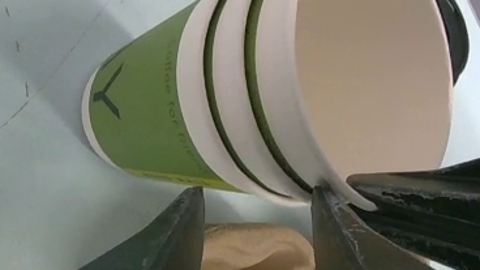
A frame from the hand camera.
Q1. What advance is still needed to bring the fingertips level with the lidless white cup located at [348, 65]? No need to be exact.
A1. Roughly 65 millimetres

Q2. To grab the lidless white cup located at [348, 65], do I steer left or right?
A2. Right

